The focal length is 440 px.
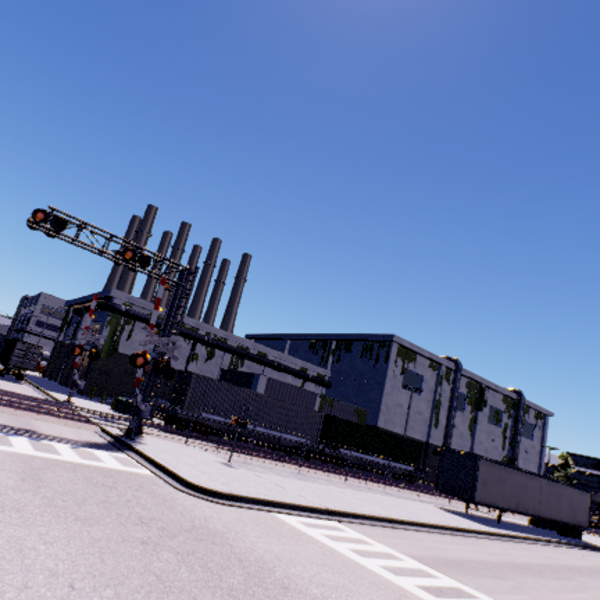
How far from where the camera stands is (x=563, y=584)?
16.3 meters

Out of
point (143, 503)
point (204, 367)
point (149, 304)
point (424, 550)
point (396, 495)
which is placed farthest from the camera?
point (204, 367)

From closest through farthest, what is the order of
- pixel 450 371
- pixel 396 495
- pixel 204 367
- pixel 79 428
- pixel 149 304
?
1. pixel 79 428
2. pixel 396 495
3. pixel 149 304
4. pixel 204 367
5. pixel 450 371

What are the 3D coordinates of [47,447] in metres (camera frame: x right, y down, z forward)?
(-8.10, 4.81, 13.37)

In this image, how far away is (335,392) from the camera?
58804 mm

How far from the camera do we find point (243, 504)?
13.3 m

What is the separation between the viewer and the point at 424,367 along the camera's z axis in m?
58.7

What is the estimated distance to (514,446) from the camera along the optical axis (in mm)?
68327

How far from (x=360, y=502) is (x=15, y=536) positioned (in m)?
16.6

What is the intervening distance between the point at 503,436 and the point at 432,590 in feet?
218

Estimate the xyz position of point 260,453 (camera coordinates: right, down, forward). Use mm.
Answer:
(-2813, 10517, 29804)

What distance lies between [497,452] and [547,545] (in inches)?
1746

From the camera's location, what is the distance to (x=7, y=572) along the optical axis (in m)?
5.21

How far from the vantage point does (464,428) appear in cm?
6350

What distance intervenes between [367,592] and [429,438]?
171ft

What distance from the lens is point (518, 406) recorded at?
70.0m

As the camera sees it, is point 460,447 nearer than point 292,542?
No

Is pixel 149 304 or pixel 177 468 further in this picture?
pixel 149 304

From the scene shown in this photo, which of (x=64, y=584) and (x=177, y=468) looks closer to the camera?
(x=64, y=584)

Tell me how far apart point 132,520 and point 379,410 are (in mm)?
45745

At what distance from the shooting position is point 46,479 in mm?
9793

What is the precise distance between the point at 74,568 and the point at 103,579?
462 millimetres

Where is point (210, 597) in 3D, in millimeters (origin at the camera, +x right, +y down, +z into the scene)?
(-1339, 4403, 6372)
